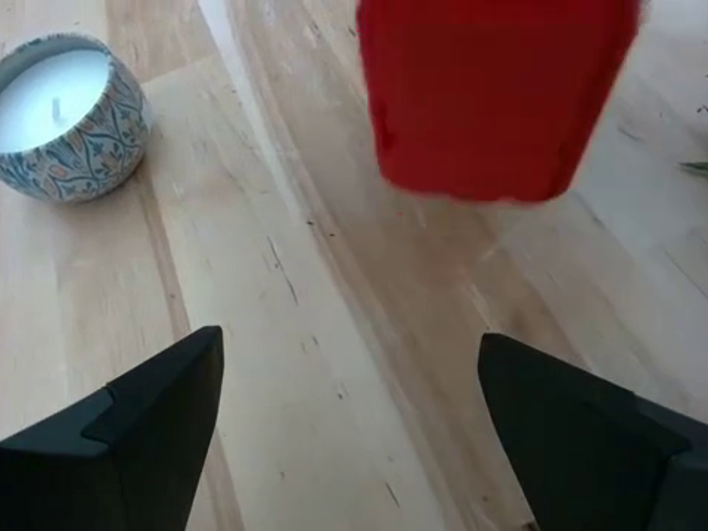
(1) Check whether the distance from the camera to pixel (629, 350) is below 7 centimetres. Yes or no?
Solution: No
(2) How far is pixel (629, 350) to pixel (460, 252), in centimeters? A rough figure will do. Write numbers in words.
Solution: Five centimetres
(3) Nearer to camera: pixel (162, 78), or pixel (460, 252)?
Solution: Pixel (460, 252)
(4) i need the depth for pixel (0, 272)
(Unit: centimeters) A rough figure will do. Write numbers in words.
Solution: Seventeen centimetres
